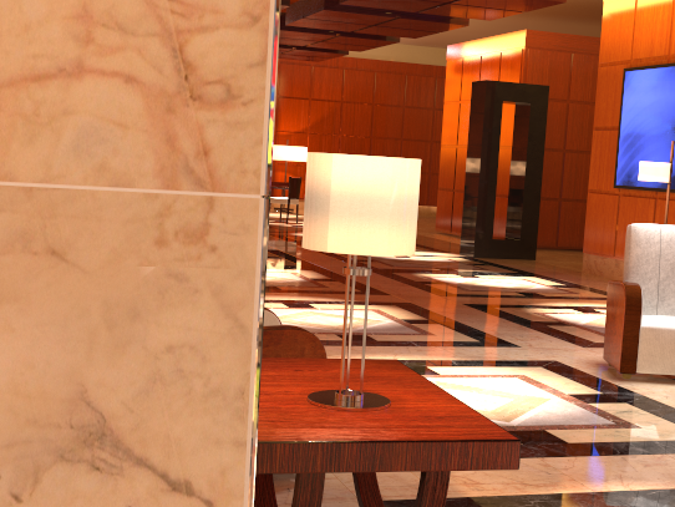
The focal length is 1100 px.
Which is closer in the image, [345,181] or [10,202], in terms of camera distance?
[10,202]

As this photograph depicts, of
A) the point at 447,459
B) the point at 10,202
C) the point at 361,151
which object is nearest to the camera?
the point at 10,202

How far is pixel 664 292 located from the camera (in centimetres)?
717

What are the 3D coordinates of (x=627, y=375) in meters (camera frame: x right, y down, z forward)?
(1.81, 0.76, 6.84)

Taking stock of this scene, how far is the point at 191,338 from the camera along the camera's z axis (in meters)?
1.59

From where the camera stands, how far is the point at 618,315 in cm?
696

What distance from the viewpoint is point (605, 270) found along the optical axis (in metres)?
13.8

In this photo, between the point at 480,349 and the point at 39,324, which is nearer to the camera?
the point at 39,324

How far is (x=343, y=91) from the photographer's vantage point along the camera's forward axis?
26809 millimetres

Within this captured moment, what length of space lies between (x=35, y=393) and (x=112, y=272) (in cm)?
20

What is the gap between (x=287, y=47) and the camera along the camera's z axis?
68.8 ft

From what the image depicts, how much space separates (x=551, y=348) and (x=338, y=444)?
533cm

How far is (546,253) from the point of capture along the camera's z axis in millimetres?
17361

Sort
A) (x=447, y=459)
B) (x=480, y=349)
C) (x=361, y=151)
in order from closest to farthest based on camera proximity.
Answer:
(x=447, y=459), (x=480, y=349), (x=361, y=151)

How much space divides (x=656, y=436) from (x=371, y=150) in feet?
72.3

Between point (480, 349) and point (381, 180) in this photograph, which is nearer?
point (381, 180)

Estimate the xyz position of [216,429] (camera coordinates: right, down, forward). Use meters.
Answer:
(-0.18, 0.26, 1.61)

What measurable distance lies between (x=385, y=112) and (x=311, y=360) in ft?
77.3

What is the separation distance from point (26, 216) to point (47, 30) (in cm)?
25

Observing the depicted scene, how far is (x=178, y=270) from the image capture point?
1.57m

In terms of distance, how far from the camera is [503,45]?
18379 millimetres

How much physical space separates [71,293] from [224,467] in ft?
1.11

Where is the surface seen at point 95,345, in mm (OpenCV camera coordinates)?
(-337, 129, 1547)
